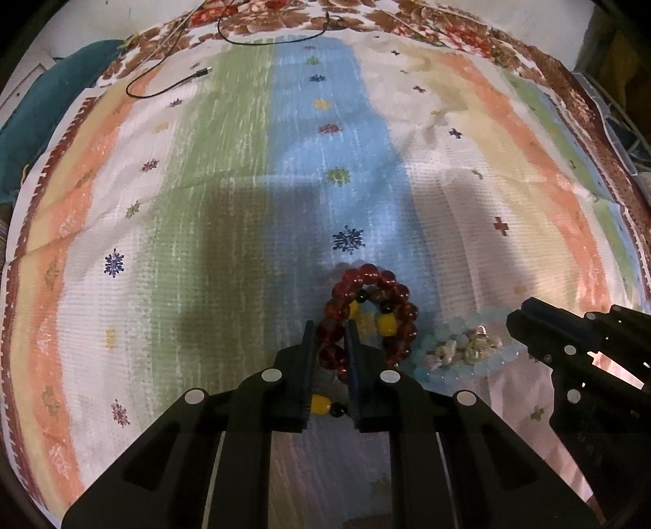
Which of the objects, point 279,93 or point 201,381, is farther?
point 279,93

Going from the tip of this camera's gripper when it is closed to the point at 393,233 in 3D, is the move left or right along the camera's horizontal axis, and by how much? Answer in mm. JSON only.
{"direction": "right", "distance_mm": 46}

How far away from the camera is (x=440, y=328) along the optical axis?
154 millimetres

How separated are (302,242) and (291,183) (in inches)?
2.07

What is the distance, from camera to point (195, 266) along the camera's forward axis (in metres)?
0.16

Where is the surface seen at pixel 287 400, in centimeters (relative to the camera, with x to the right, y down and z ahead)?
(-1.3, 4.1, 6.9)

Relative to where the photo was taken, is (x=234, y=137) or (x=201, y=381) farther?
(x=234, y=137)

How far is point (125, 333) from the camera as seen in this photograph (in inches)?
5.17

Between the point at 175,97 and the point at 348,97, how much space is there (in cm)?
23.2

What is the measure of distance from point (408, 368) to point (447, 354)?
0.03 m

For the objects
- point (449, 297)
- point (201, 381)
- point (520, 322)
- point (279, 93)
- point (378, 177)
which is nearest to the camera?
point (520, 322)

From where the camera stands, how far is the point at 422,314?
158mm

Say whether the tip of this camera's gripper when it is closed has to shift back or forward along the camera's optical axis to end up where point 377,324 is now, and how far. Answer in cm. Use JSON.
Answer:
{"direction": "forward", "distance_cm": 2.3}

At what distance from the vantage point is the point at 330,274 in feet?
0.54

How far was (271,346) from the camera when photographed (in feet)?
0.47

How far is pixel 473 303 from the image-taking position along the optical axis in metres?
0.16

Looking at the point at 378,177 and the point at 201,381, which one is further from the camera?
the point at 378,177

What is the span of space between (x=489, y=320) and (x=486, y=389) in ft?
0.17

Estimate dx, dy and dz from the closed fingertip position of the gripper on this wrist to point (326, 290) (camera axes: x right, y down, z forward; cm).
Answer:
(-0.2, -2.1, 3.0)

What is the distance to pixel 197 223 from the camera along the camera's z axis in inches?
6.55

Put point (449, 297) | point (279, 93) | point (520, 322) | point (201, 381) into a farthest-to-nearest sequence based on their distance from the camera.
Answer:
point (279, 93) > point (449, 297) > point (201, 381) > point (520, 322)

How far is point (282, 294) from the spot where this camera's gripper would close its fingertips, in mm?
44

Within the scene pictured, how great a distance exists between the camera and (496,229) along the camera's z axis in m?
0.18

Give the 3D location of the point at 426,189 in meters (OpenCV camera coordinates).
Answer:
(0.081, -0.066, 0.190)

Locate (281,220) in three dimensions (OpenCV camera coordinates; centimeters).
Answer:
(-3.4, -3.4, 17.5)

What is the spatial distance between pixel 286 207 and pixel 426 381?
0.16 m

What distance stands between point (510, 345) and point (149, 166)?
1.178 feet
